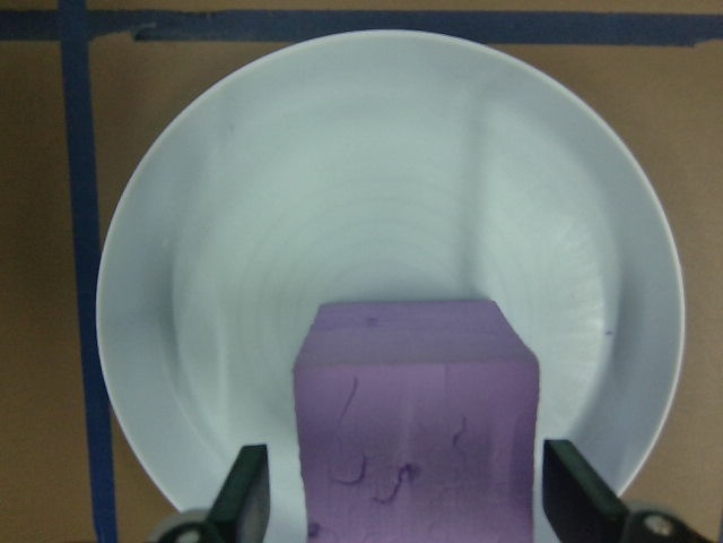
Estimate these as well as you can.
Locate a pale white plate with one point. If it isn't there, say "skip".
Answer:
<394, 192>
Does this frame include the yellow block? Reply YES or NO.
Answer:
NO
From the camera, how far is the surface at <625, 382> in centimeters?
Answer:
18.4
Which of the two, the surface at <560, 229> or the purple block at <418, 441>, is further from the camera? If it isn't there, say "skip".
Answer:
surface at <560, 229>
